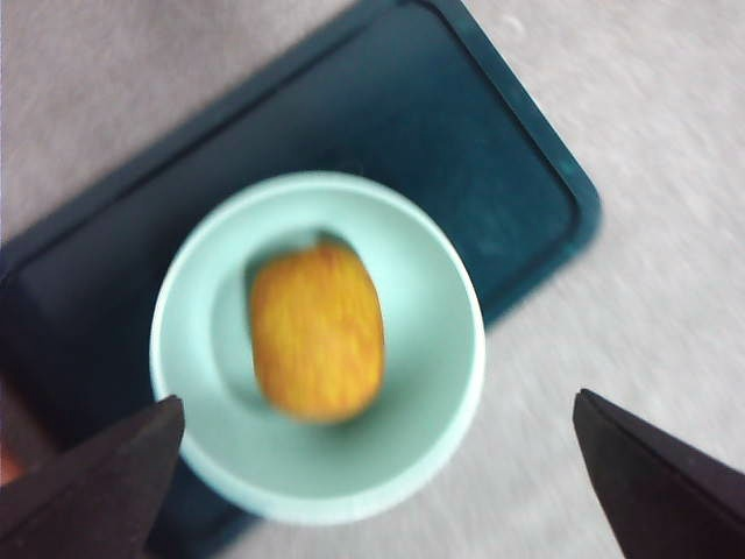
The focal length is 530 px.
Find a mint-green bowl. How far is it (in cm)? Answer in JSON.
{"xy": [456, 386], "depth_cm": 21.3}
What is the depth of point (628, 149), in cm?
28.0
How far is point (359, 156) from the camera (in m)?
0.260
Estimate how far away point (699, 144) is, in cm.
28.6
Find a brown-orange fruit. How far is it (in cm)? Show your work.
Location: (317, 330)
Edges: (309, 248), (326, 421)
Apparent size = √((326 − 309)² + (421 − 248)²) = 174 px
Real size ≈ 7.1 cm
Distance from the camera = focal length × real size ÷ apparent size = 530 × 7.1 ÷ 174 = 21.6 cm
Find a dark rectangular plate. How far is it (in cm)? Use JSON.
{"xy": [466, 153], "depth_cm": 26.6}
